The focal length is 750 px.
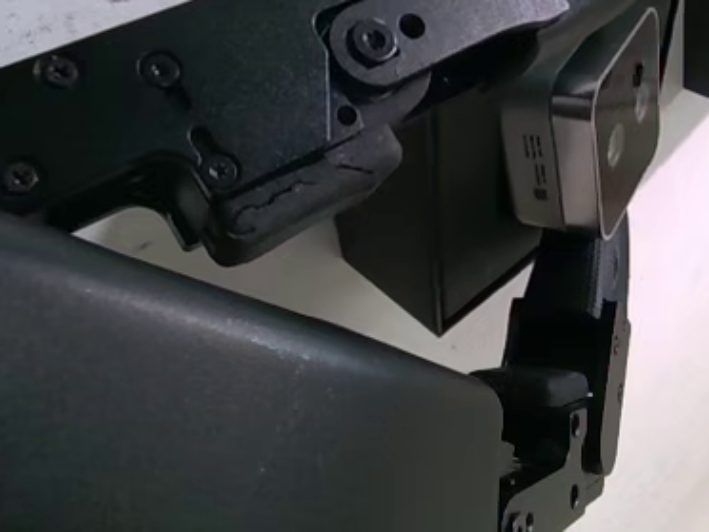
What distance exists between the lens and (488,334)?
0.270 meters

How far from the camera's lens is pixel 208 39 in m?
0.077

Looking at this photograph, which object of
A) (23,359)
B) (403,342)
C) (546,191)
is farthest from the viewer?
(403,342)

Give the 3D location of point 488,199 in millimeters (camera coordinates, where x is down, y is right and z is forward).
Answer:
(-14, 28, 154)

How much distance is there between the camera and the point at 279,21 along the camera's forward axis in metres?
0.081

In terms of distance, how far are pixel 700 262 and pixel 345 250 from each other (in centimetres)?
26.7

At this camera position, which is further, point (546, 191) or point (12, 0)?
point (546, 191)

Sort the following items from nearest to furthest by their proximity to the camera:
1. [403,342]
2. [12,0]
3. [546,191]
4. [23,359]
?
[23,359] < [12,0] < [546,191] < [403,342]

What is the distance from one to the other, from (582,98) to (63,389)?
93mm

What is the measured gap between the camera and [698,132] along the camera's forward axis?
0.992 ft

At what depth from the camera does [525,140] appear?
0.438ft

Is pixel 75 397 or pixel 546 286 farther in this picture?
pixel 546 286

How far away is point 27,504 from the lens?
0.055m

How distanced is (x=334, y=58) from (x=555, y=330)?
79 millimetres

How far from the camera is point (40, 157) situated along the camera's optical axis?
72 mm

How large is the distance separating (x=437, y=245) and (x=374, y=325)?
7.4 centimetres

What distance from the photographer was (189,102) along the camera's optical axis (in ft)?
0.251

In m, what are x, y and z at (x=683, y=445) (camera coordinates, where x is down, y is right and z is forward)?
(0.135, 0.246, 0.549)

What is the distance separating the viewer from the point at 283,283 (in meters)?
0.189

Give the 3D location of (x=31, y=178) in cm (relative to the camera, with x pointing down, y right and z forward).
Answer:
(-0.8, -2.9, 7.2)
